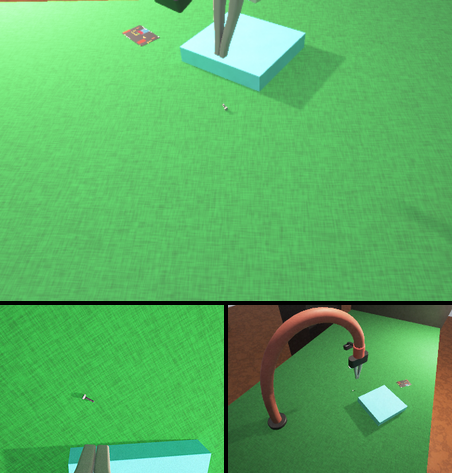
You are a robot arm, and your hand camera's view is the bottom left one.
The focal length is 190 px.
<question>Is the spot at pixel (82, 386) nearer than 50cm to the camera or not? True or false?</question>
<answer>True.</answer>
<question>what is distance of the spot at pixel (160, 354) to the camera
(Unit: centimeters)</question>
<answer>It's about 25.3cm away.</answer>
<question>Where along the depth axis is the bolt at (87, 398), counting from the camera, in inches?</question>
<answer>10.0in.</answer>
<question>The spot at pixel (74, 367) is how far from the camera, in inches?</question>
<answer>Close to 9.6in.</answer>
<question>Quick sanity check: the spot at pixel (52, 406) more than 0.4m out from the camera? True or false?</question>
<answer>False.</answer>
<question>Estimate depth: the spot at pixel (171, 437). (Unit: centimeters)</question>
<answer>It's about 29.6cm away.</answer>
